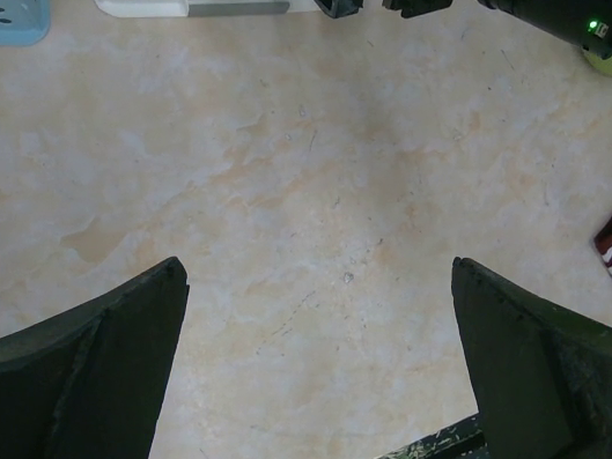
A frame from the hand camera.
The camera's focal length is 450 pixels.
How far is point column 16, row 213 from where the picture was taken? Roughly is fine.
12 inches
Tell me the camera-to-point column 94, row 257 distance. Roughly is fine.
13 inches
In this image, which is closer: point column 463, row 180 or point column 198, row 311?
point column 198, row 311
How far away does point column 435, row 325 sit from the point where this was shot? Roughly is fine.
16 inches
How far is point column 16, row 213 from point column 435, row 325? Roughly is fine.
14 inches
